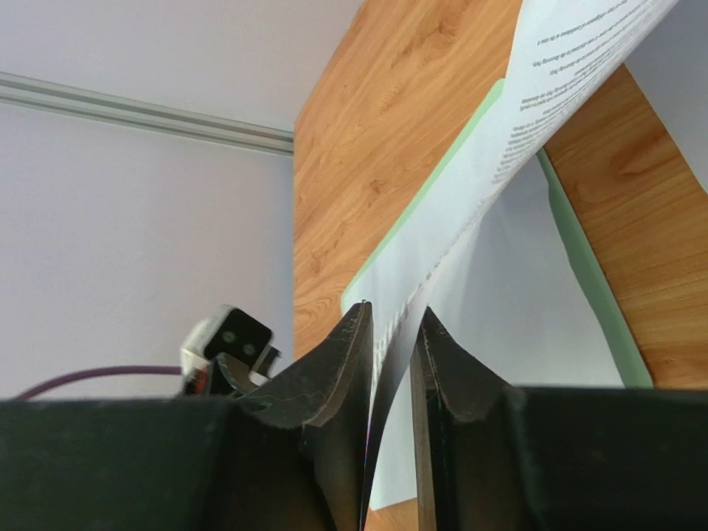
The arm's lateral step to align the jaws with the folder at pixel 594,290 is 10.3 centimetres right.
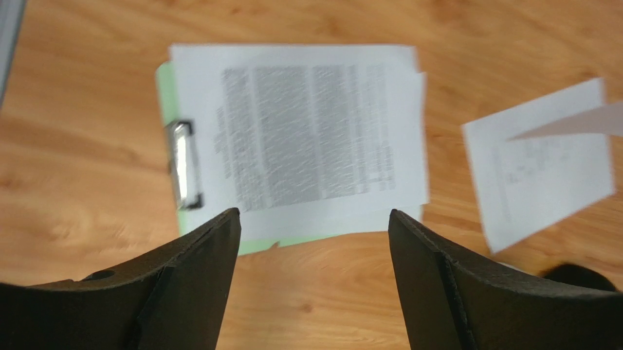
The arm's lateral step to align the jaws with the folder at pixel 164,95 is 16.1 centimetres left.
